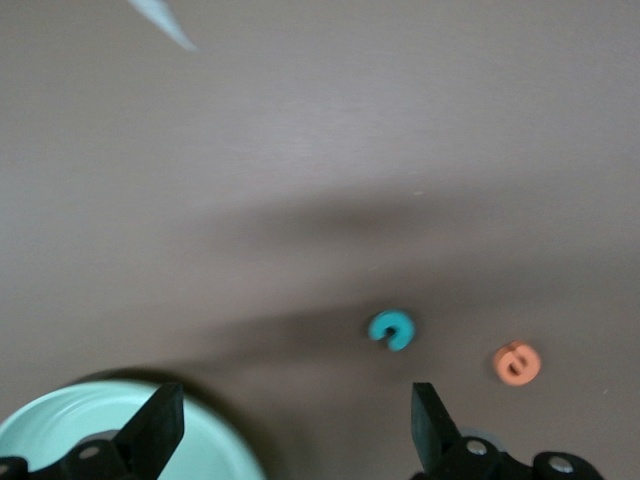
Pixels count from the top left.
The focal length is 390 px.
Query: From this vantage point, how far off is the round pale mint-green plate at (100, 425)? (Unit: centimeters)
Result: 25.9 centimeters
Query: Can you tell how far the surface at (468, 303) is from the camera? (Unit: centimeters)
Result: 24.1 centimeters
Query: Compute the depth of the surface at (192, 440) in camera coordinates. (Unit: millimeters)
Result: 257 millimeters
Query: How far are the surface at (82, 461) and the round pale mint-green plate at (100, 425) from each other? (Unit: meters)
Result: 0.195 meters
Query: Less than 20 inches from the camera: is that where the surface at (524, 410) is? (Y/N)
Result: Y
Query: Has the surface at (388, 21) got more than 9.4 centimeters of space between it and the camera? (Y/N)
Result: Y
